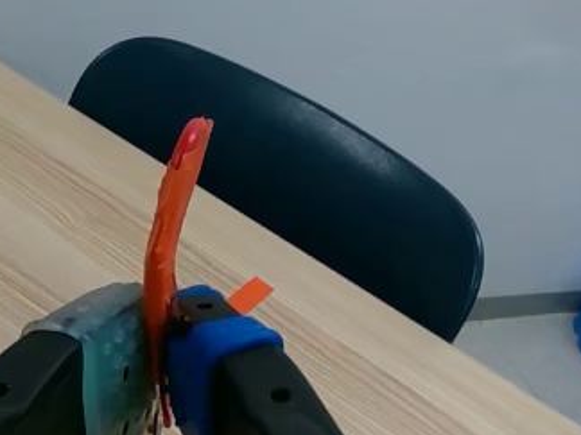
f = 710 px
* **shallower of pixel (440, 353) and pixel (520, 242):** pixel (440, 353)
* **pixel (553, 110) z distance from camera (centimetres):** 138.0
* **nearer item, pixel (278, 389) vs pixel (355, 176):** pixel (278, 389)
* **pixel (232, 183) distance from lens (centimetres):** 66.2
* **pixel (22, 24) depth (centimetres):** 90.4
